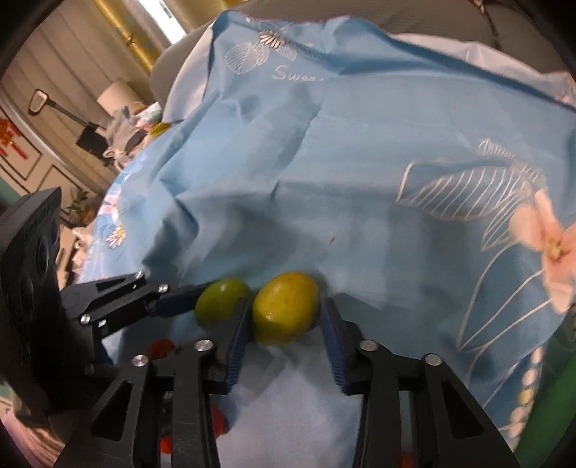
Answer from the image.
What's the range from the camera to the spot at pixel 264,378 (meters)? 0.122 meters
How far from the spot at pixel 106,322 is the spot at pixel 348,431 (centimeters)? 15.7 centimeters
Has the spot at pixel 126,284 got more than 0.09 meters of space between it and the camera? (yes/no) yes
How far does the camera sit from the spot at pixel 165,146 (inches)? 12.0 inches
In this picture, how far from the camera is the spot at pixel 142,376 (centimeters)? 5.5 centimeters
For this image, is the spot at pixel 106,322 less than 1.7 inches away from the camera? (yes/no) no
